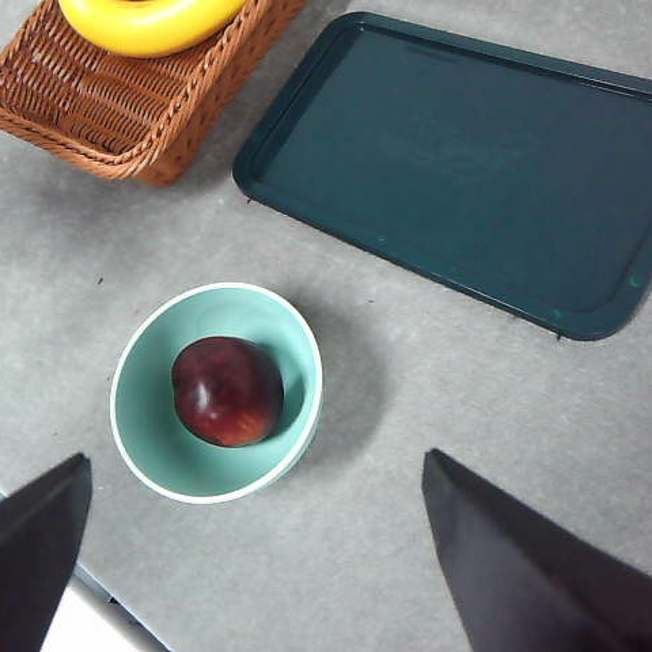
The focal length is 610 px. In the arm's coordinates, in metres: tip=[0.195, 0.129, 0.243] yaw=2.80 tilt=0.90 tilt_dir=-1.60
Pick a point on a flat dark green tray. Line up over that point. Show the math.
Flat dark green tray: at (462, 177)
Spot straight below the gripper: (412, 570)
Error right in the picture ≈ 0.057 m
Error up in the picture ≈ 0.223 m
Picture right, in the arm's axes = (cos(yaw), sin(yaw)) = (cos(2.80), sin(2.80)) = (-0.942, 0.335)
Picture up, in the arm's axes = (-sin(yaw), cos(yaw)) = (-0.335, -0.942)
Move = error right · picture right + error up · picture up = 0.057 · (-0.942, 0.335) + 0.223 · (-0.335, -0.942) = (-0.128, -0.191) m
New position = tip + move = (0.195, 0.129) + (-0.128, -0.191) = (0.067, -0.062) m
Length of the move = √((-0.128)² + (-0.191)²) = 0.230 m
Lined up already (within 0.02 m)? 0.230 ≥ 0.02, so no
